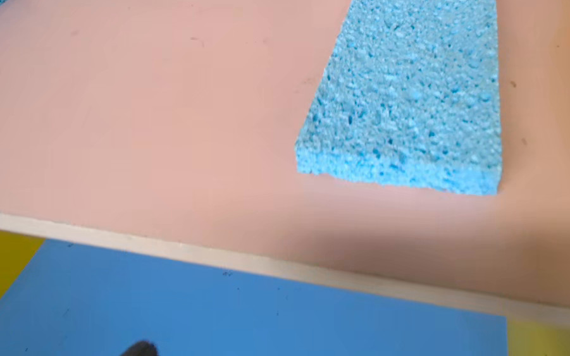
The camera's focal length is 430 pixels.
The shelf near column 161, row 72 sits 23.0 centimetres from the camera.
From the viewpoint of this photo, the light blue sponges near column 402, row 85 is 16.8 centimetres away.
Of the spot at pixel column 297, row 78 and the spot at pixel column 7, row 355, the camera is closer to the spot at pixel column 297, row 78.
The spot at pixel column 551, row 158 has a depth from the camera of 14.7 centimetres.
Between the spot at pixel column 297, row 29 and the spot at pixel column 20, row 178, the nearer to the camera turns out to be the spot at pixel column 20, row 178.
